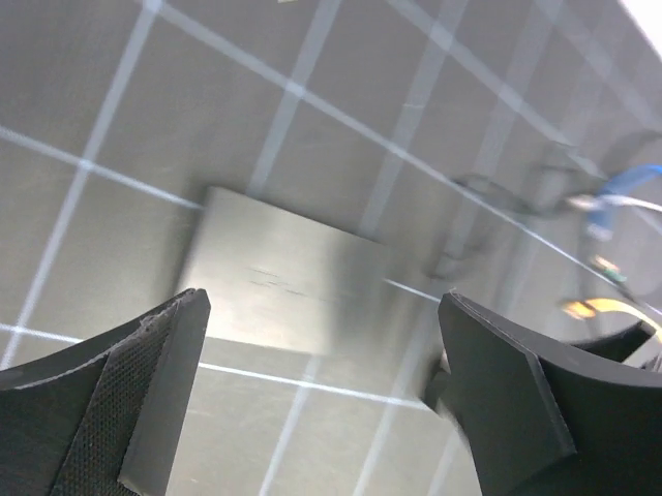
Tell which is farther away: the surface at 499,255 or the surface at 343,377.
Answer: surface at 499,255
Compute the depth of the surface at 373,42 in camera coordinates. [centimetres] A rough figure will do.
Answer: 33
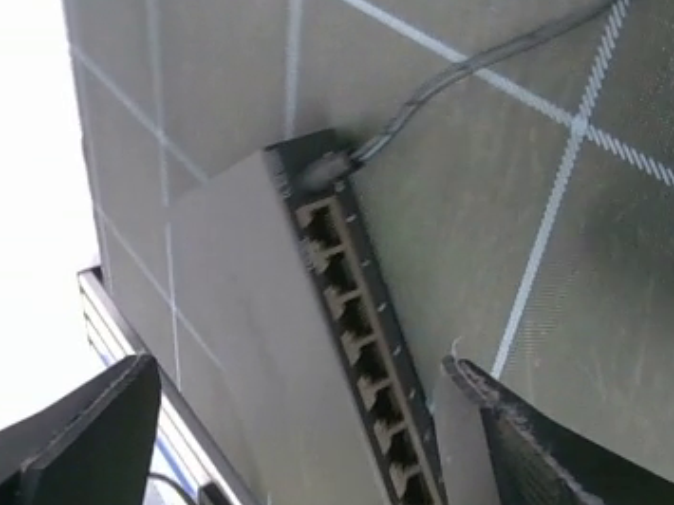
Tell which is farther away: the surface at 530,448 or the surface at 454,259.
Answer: surface at 454,259
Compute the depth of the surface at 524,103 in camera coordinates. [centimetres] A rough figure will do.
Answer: 16
